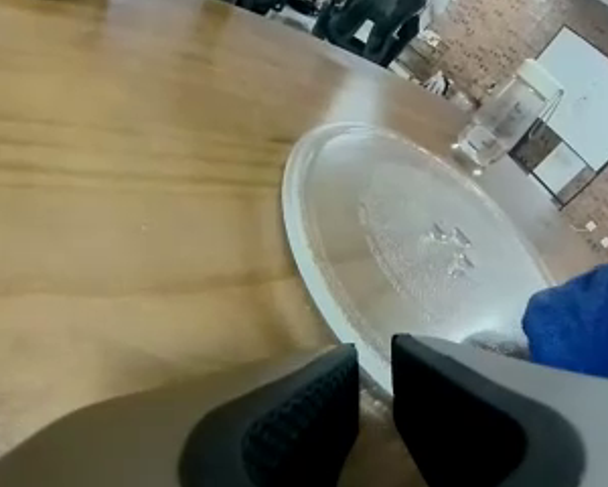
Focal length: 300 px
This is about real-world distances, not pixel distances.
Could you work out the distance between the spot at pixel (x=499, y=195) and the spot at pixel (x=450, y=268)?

0.233 m.

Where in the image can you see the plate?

(x=408, y=230)

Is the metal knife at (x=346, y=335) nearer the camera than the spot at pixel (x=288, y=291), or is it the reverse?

Metal knife not found.

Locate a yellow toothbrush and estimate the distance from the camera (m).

Yellow toothbrush not found.

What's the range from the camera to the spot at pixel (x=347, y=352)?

0.106 m.

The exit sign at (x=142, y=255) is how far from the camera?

Not in this picture.

